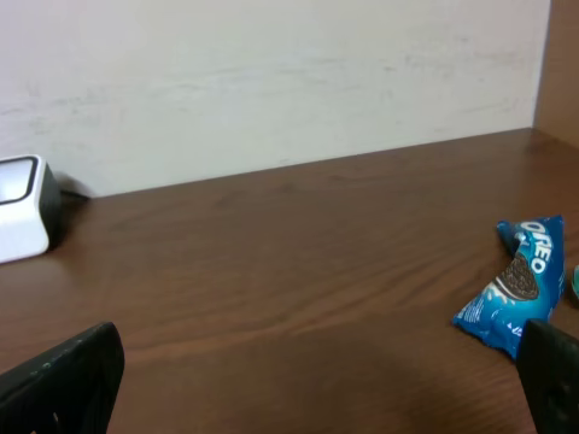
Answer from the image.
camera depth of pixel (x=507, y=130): 66 cm.
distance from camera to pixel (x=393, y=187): 52 cm.
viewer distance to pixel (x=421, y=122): 63 cm.
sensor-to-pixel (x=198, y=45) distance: 51 cm.
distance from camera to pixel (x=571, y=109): 58 cm.
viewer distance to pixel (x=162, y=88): 53 cm.
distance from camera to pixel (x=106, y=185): 59 cm.
